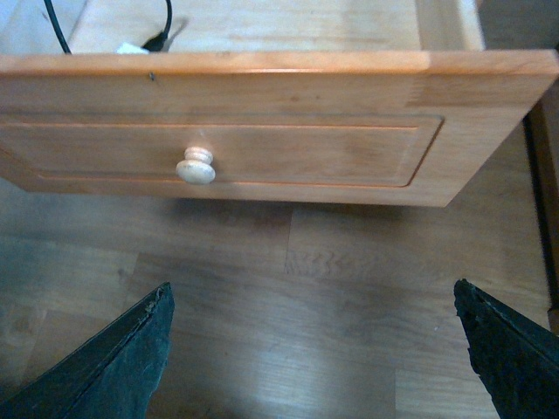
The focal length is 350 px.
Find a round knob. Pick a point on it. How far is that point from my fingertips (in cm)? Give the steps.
Where the fingertips would meet: pixel (307, 291), depth ≈ 10.0 cm
Round knob: pixel (195, 169), depth ≈ 21.8 cm
Ahead = object depth - fingertip depth = 21.8 - 10.0 = 11.8 cm
Right of the fingertips ≈ -6.1 cm
Down from the fingertips ≈ -5.0 cm
Straight-line distance = √(ahead² + right² + down²) = √(11.8² + (-6.1)² + (-5.0)²) = 14.2 cm
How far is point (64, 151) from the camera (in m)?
0.237
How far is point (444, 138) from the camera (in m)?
0.196
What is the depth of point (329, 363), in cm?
48.1
